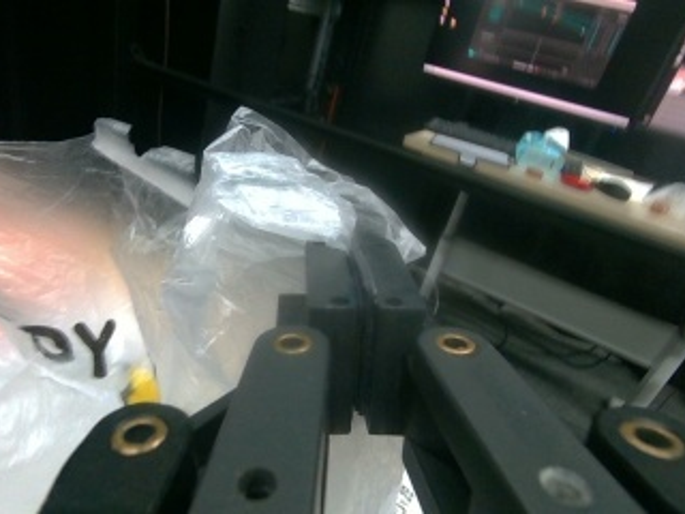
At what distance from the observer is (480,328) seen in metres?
1.890

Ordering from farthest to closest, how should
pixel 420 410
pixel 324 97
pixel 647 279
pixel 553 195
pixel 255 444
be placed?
1. pixel 324 97
2. pixel 647 279
3. pixel 553 195
4. pixel 420 410
5. pixel 255 444

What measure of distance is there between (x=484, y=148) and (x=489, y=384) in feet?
4.222

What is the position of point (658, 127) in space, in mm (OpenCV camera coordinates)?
(837, -345, 1290)

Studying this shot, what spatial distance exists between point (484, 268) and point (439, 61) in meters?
0.703

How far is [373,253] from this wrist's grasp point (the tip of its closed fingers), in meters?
0.014

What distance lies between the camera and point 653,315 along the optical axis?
1494 mm

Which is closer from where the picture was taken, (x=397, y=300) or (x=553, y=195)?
(x=397, y=300)

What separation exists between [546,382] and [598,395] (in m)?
0.187

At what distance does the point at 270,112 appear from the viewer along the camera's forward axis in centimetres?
115.9

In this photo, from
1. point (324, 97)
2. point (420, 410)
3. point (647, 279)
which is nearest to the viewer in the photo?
point (420, 410)

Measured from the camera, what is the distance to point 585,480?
1.95 inches

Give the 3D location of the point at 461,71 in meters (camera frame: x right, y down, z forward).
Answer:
(0.365, -0.574, 1.464)

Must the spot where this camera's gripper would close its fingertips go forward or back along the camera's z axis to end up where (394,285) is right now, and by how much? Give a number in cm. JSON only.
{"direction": "back", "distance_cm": 2.5}

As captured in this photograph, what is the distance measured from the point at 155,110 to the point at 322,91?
2.676 feet

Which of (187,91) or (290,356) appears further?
(187,91)

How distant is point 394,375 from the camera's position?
81 millimetres

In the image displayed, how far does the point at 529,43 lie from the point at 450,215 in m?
0.552

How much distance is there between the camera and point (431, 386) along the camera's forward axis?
0.068 metres

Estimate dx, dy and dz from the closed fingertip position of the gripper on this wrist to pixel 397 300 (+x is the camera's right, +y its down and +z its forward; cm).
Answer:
(0.9, 0.1, -3.0)

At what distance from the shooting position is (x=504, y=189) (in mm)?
995

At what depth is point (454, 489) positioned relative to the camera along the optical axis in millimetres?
67

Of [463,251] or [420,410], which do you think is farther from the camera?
[463,251]

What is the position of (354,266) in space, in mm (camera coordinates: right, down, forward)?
(2, 2, 99)

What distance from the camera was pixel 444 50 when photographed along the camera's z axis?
1.466 meters

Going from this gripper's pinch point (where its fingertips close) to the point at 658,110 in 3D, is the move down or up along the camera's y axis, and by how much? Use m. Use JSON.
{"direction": "up", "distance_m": 0.394}

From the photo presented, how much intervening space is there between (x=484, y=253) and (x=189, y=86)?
3.567ft
